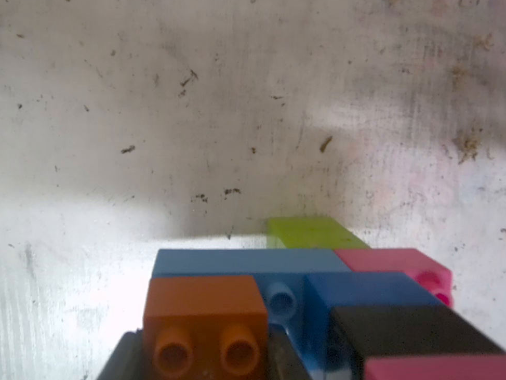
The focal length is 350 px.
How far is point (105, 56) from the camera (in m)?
0.15
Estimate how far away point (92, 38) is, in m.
0.15
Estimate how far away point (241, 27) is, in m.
0.15
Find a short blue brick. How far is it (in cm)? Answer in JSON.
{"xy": [284, 278], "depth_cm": 11.6}
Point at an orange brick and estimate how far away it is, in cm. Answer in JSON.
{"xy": [204, 313], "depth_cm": 8.7}
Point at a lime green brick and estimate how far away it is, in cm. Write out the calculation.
Position in the image: (297, 233)
Endpoints: (267, 233), (351, 233)
Size in pixels = 351 - 267 = 84 px
Physical size ≈ 3.8 cm
Distance = focal length × physical size / size in pixels = 350 × 3.8 / 84 = 15.8 cm
